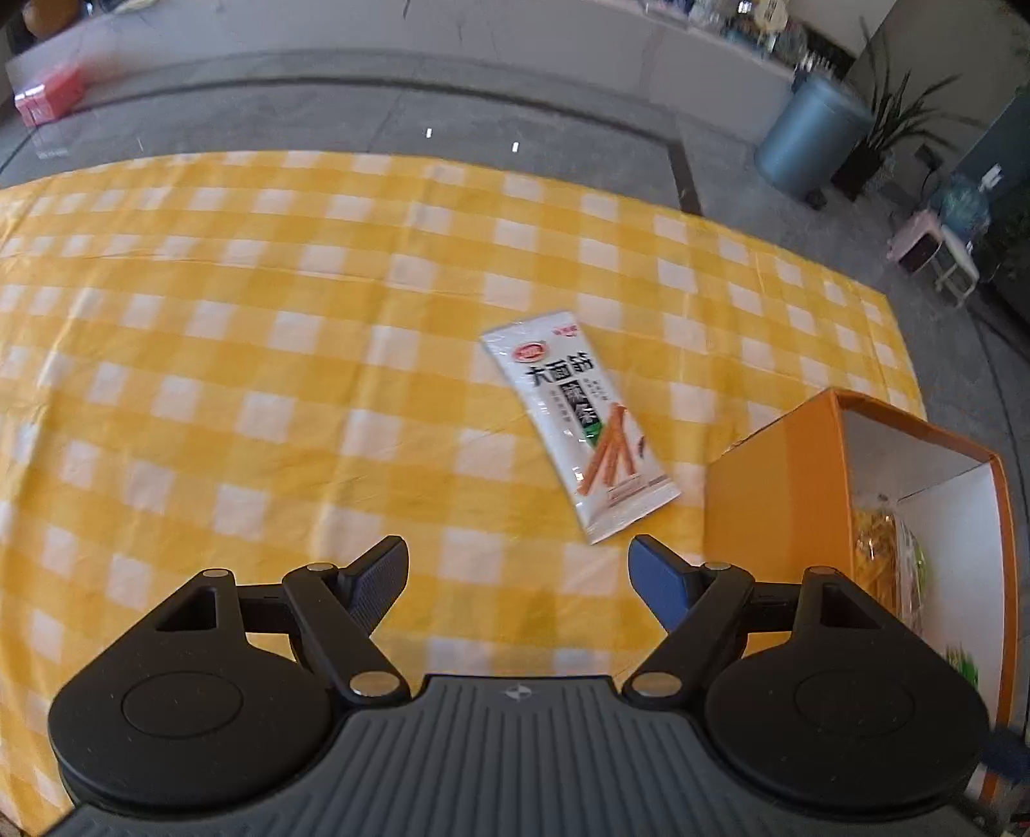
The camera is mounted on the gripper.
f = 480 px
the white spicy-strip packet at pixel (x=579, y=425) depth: 10.3 inches
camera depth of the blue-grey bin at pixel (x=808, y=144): 40.1 inches
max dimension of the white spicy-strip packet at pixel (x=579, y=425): 5.3 inches
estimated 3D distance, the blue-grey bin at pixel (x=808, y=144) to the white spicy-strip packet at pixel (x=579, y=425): 54.0 inches
